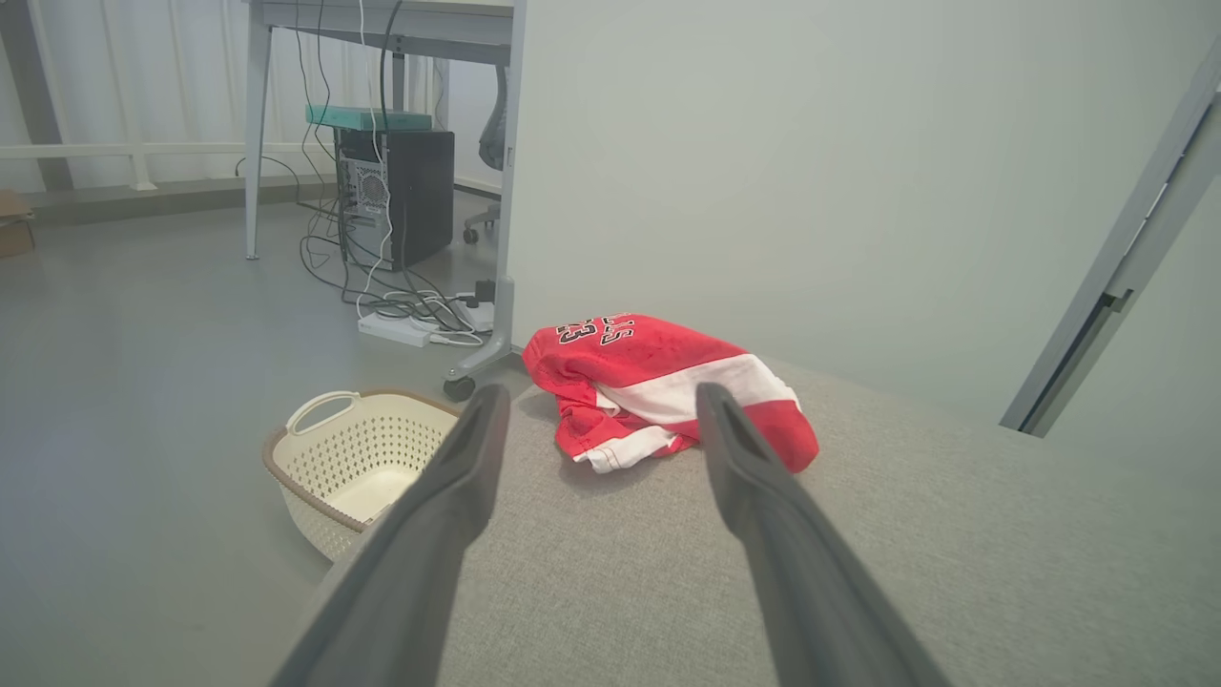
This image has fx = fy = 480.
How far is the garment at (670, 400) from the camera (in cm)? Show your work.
Physical size ≈ 9.3 cm
Opposite edges: (670, 323), (670, 452)
Apparent size = 452 - 323 = 129 px
Depth = focal length * physical size / apparent size = 480 * 9.3 / 129 = 34.6 cm
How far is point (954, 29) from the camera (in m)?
0.600
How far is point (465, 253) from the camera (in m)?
1.947
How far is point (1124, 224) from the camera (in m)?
0.593
